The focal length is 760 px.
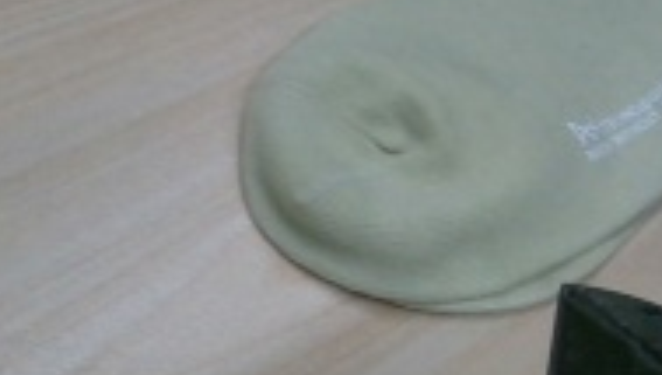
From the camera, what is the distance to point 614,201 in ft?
0.608

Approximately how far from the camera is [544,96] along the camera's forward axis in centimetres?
19.8

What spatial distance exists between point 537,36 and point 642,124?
34 millimetres

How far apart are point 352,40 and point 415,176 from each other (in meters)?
0.039

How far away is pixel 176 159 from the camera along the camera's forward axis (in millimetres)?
151

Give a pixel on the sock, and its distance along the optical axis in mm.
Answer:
[516, 117], 190 mm

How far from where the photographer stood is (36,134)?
5.62 inches

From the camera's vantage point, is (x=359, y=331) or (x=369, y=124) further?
(x=369, y=124)

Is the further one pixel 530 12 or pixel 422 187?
pixel 530 12

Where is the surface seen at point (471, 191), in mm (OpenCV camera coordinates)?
(30, 1, 173)

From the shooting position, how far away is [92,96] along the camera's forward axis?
152mm

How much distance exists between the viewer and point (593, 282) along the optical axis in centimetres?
16.9

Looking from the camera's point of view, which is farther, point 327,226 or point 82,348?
point 327,226

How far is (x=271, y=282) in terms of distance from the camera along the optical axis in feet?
0.467

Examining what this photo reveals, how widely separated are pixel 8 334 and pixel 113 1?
0.270ft

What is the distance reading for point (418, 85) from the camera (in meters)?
0.185

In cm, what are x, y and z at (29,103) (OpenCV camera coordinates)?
(-6.0, -1.7, 14.7)
